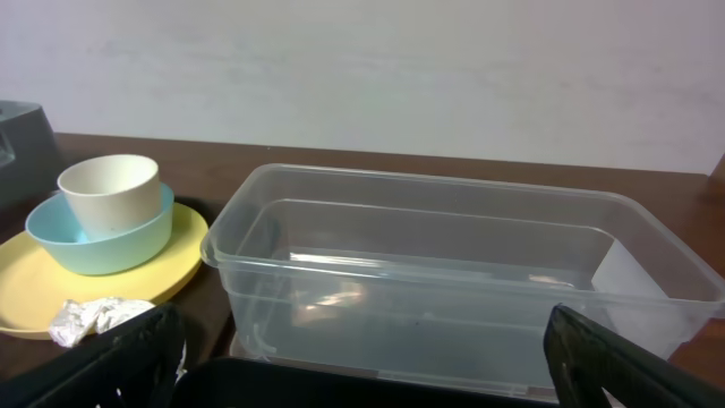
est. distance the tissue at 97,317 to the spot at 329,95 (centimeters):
41.5
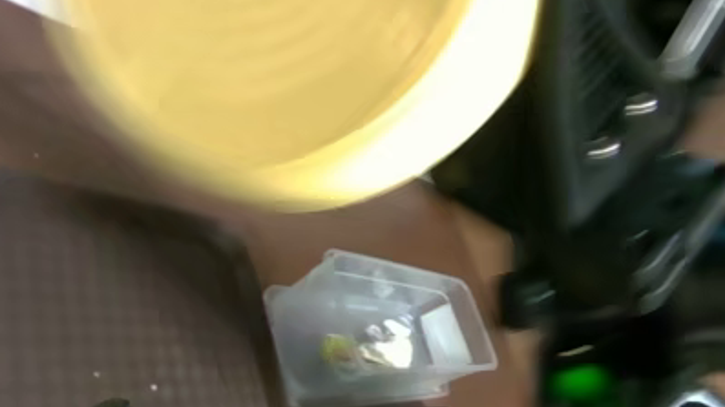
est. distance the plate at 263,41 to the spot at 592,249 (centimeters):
11.8
